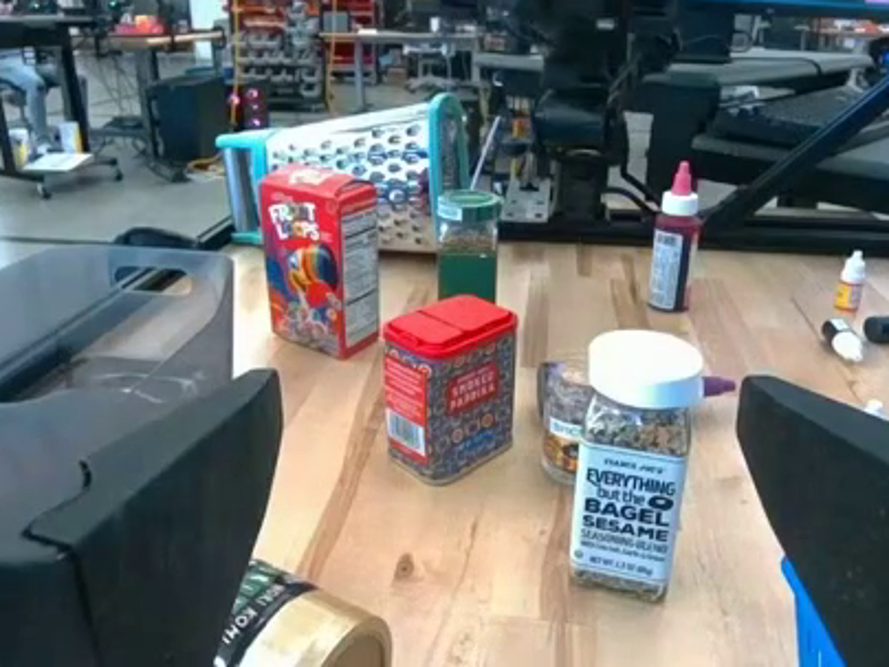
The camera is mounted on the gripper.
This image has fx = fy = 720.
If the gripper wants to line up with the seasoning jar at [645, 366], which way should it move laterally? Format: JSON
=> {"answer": "right"}
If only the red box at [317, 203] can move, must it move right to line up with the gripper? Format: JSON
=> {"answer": true}
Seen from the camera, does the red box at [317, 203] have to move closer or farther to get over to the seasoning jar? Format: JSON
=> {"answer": "closer"}
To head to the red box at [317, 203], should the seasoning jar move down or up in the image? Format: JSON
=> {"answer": "up"}
